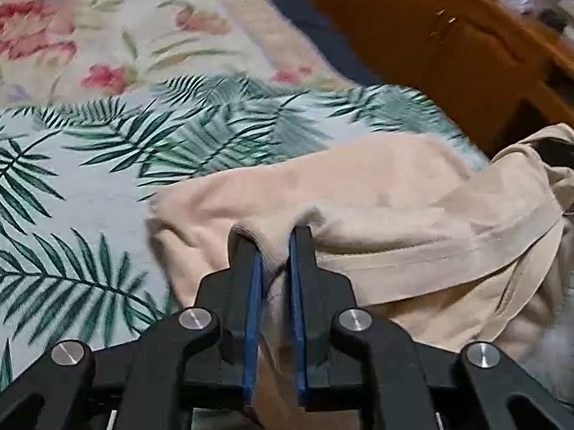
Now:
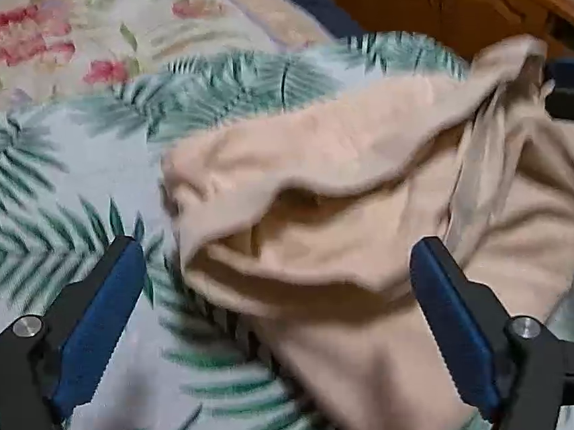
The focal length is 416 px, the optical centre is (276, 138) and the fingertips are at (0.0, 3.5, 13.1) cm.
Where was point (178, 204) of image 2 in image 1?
[163, 244]
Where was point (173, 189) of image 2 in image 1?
[160, 230]
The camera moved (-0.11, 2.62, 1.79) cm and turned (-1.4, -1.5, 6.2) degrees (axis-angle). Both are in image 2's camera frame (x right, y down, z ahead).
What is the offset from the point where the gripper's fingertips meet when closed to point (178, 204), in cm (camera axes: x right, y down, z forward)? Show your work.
In image 1: (163, 244)
Lens distortion: too large to triangulate
Depth: about 19.7 cm
Right of the camera: about -4.8 cm
Down from the camera: about 3.2 cm
Offset = (right, down, depth) - fingertips = (-4.8, 3.2, 19.7) - (0.0, 3.5, 13.1) = (-4.8, -0.3, 6.6) cm
Would closing now pinch that exact spot? no
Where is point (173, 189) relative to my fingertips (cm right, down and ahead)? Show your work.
In image 1: (160, 230)
Lens distortion: too large to triangulate
Depth: about 20.0 cm
Right of the camera: about -5.1 cm
Down from the camera: about 2.5 cm
Offset = (right, down, depth) - fingertips = (-5.1, 2.5, 20.0) - (0.0, 3.5, 13.1) = (-5.1, -1.0, 6.9) cm
Would closing now pinch that exact spot? no
